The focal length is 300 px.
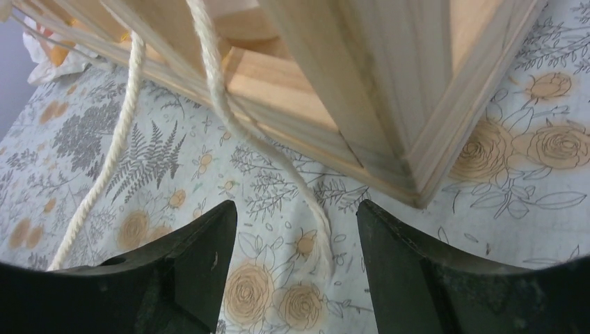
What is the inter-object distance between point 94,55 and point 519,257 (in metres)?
0.592

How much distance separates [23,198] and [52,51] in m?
0.246

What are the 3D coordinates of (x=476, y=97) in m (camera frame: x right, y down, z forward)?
(0.053, -0.021, 0.088)

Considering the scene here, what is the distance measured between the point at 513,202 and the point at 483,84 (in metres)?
0.103

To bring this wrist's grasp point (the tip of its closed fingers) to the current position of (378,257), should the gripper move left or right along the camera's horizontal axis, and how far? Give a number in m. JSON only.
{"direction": "right", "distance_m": 0.030}

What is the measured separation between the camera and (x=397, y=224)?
0.108 metres

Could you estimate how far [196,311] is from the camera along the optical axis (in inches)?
3.52

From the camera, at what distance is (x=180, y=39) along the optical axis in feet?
0.317

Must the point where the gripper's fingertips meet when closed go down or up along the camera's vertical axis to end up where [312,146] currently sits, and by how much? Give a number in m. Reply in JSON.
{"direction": "up", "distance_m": 0.027}

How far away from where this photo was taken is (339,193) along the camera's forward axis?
8.10 inches

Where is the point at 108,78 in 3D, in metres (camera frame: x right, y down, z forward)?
(-0.283, -0.137, 0.444)

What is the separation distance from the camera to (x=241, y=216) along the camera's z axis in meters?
0.234

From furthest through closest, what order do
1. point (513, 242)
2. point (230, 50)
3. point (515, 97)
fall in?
1. point (515, 97)
2. point (513, 242)
3. point (230, 50)

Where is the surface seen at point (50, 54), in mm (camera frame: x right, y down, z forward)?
(-404, -189, 486)

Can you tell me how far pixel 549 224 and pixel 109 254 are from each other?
340 millimetres

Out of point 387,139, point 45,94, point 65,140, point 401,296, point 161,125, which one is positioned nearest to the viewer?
point 387,139

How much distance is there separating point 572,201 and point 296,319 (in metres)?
0.162

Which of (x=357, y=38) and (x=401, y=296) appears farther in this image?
(x=401, y=296)

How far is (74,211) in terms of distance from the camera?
1.118 ft

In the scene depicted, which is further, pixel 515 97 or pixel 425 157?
pixel 515 97

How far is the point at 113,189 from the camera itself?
32.3 centimetres

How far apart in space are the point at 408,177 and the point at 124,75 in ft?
1.518

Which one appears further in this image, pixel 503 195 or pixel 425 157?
pixel 503 195

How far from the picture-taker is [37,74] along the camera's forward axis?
0.477 meters

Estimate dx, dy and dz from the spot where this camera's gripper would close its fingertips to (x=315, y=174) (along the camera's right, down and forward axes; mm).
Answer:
(14, -15, 71)

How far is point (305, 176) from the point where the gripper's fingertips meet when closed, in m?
0.076

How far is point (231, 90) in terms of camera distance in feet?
0.347
